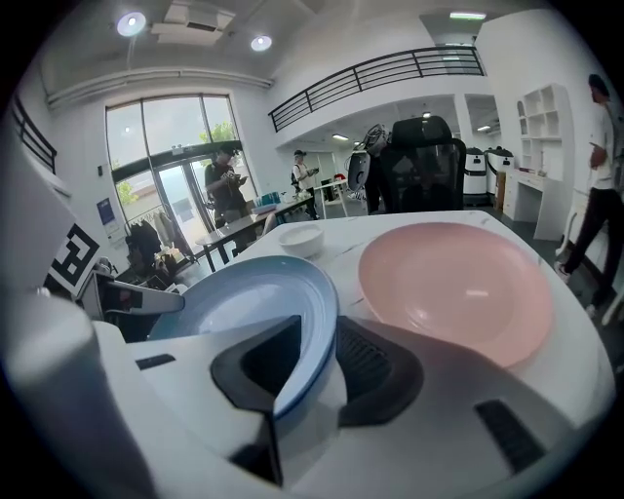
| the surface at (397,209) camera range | 0.839 m. |
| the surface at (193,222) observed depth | 2.983 m. |
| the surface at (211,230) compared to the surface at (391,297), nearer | The surface at (391,297). |
